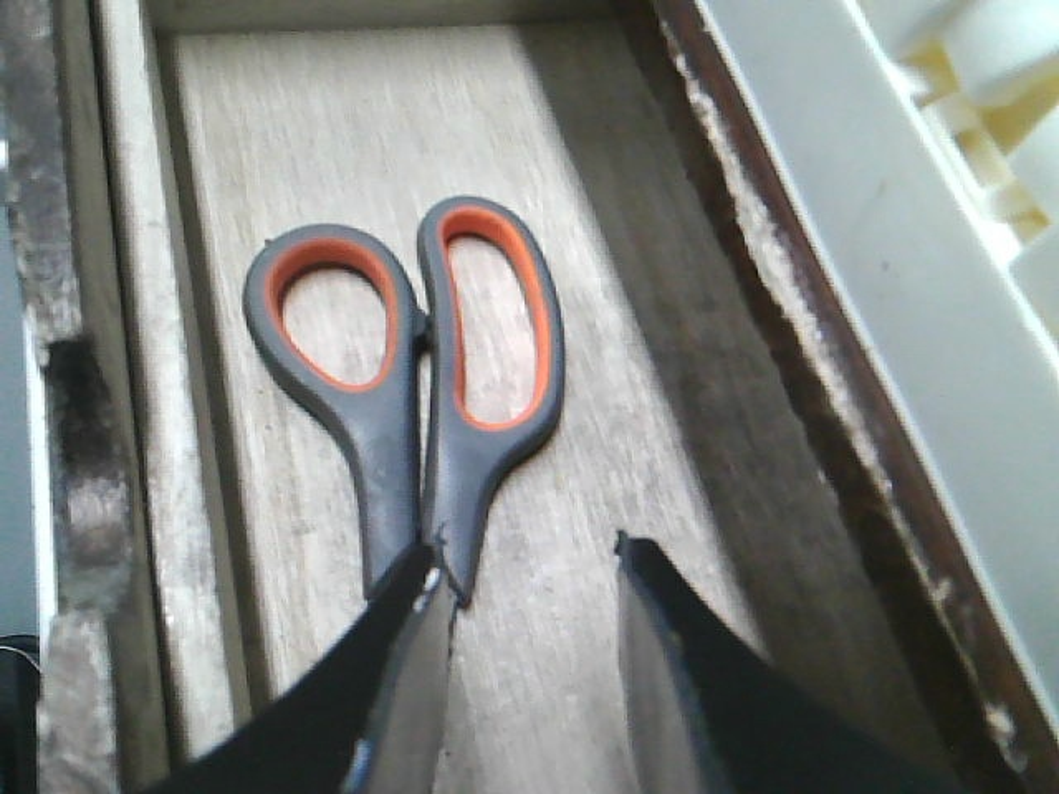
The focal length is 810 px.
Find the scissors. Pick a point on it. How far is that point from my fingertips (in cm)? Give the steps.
Where the fingertips would meet: pixel (540, 600), depth ~ 11.7 cm
Scissors: pixel (373, 414), depth ~ 18.6 cm
Forward = object depth - fingertip depth = 18.6 - 11.7 = 6.9 cm
Right of the fingertips ~ -3.8 cm
Down from the fingertips ~ -2.4 cm
Straight-line distance = sqrt(forward**2 + right**2 + down**2) = sqrt(6.9**2 + (-3.8)**2 + (-2.4)**2) = 8.2 cm
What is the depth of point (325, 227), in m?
0.205
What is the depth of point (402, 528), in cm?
17.8
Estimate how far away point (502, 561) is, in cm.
18.9
